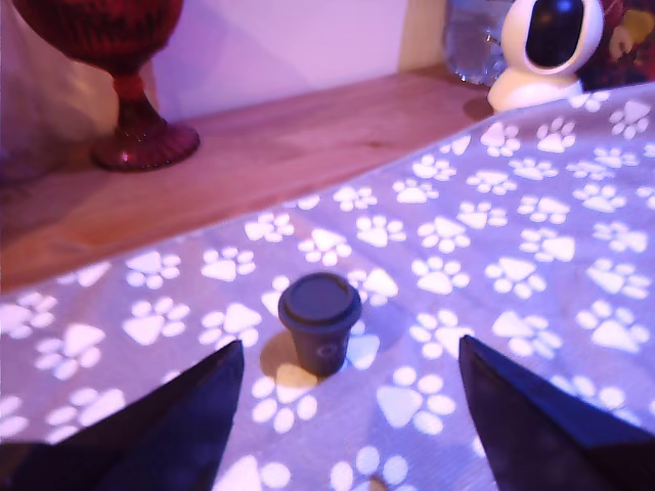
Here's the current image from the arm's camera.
### The surface at (567, 348) and the paw-print cloth at (533, 255): which of them is farther from the lens? Tell me briefly.
the paw-print cloth at (533, 255)

### Work out how much farther the surface at (200, 80) lies from the camera than the surface at (178, 180) does. (in centimetres) Tell me briefly.
9.0 cm more distance.

### Between the paw-print cloth at (533, 255) and the surface at (249, 458), how far is it in centimetres? Tell me briefly.
Around 19.7 cm, point to point.

### Calculate the distance from the surface at (70, 85) to the surface at (567, 348). (in centimetres) Tell me briefly.
43.2 cm or so.

### Estimate how far from the lens the surface at (210, 133) is. (in centimetres) Tell me briefly.
Around 43.9 cm.

### Please determine whether the surface at (70, 85) is closer to the camera than the surface at (249, 458).
No

### Tell me the distance between the camera and the surface at (461, 328). (in centimetres) Tell me briefly.
23.2 cm from the camera.

